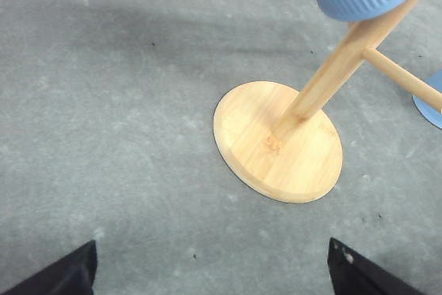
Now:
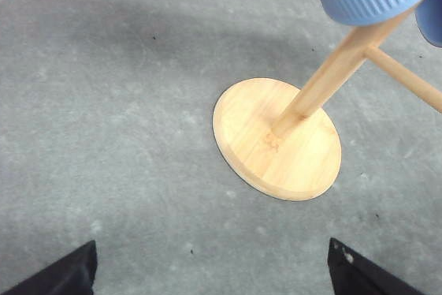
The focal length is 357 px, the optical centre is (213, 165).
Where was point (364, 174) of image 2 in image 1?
[366, 175]
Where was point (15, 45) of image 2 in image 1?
[16, 54]
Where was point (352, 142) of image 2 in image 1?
[353, 143]
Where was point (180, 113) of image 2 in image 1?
[181, 118]
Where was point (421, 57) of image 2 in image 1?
[420, 56]
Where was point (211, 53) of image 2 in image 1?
[210, 57]
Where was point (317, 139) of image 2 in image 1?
[317, 141]
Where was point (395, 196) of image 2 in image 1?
[398, 196]
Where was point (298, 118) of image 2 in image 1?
[298, 121]
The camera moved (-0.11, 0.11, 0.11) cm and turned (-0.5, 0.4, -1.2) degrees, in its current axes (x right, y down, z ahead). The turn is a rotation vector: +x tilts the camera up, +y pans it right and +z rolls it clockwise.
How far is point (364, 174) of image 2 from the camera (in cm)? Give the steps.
Match in image 1: (366, 175)
Lens distortion: small
With the camera's turn undone = (366, 175) rotated by (0.5, -0.4, 1.2) degrees = (363, 175)
Parallax in x = 363 - 364 = -1 px, too small to triangulate
Depth: about 41.8 cm
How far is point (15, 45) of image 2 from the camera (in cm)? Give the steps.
Match in image 1: (16, 54)
Lens distortion: small
With the camera's turn undone = (16, 54) rotated by (0.5, -0.4, 1.2) degrees = (15, 46)
Parallax in y = 46 - 45 = 1 px, too small to triangulate
Depth: about 34.0 cm
